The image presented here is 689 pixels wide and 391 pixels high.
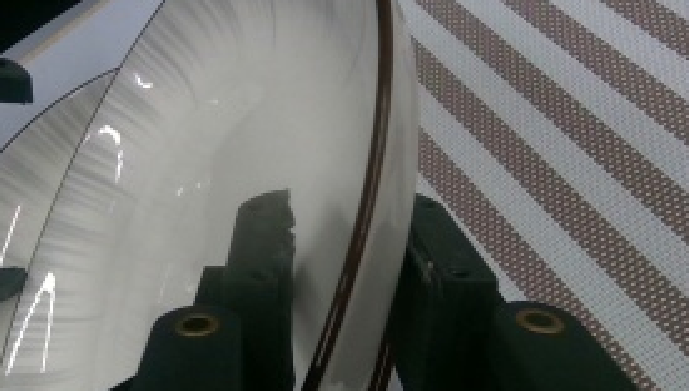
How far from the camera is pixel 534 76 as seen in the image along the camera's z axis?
0.204m

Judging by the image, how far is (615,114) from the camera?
19.0cm

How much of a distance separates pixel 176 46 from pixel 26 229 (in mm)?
100

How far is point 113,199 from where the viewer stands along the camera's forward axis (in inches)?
7.80

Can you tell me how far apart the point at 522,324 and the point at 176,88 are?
0.504 feet

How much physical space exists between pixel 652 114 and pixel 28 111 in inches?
11.18

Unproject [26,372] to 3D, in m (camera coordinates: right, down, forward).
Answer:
(-0.113, 0.063, 0.181)

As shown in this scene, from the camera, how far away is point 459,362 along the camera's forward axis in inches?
3.04

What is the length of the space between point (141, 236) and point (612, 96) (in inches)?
6.66

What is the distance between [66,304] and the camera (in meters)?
0.190

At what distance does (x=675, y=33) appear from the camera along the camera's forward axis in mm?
196

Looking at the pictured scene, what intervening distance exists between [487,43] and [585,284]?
97 mm

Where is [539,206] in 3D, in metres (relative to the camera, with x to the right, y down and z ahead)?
(0.062, 0.004, 0.184)

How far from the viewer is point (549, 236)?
179mm

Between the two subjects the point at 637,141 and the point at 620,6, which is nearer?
the point at 637,141

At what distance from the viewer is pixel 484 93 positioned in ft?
0.677

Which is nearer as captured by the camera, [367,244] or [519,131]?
[367,244]

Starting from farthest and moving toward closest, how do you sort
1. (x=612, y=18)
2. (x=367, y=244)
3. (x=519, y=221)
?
(x=612, y=18)
(x=519, y=221)
(x=367, y=244)

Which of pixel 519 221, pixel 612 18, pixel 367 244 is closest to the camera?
pixel 367 244

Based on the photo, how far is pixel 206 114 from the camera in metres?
0.183

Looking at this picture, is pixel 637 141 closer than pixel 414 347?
No

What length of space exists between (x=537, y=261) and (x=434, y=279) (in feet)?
0.365

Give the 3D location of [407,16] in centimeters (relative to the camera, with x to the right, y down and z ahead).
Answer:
(2.5, -7.5, 23.2)
